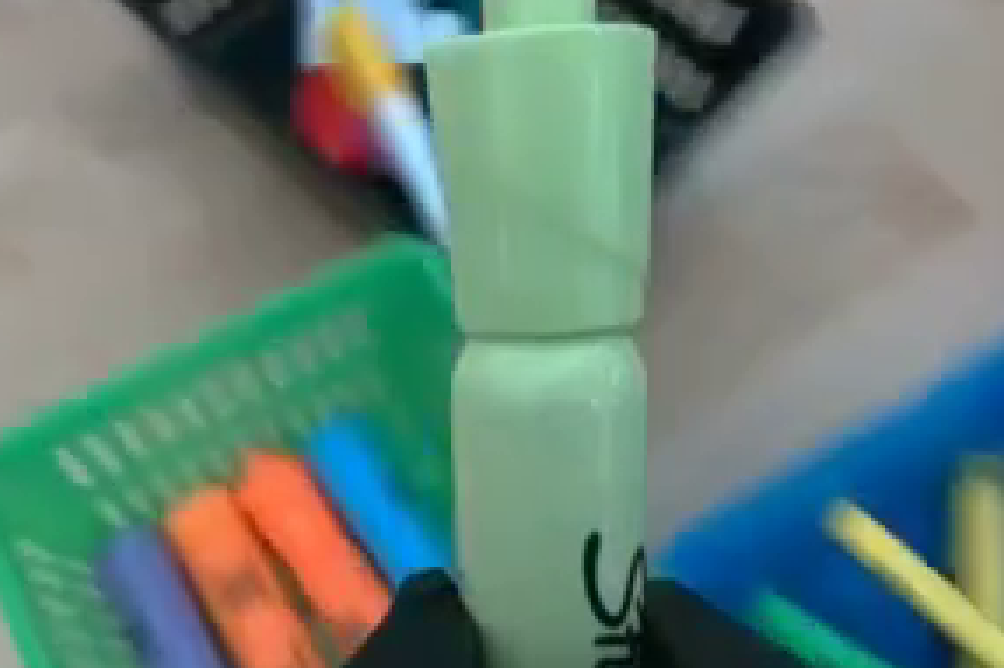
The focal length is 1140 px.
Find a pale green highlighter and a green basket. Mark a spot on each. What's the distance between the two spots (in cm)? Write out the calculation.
Pale green highlighter: pixel (543, 85), depth ≈ 8.3 cm
Green basket: pixel (341, 347), depth ≈ 27.0 cm
Difference across the image ≈ 3.1 cm
Depth difference = 27.0 - 8.3 = 18.7 cm
Straight-line distance = √(difference across the image² + depth difference²) = √(3.1² + 18.7²) = 19.0 cm
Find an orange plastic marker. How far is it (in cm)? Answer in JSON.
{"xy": [218, 547], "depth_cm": 26.7}
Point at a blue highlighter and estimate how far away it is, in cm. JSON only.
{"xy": [348, 466], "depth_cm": 27.9}
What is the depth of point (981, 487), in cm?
26.3
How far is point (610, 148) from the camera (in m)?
0.086
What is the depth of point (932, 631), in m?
0.271
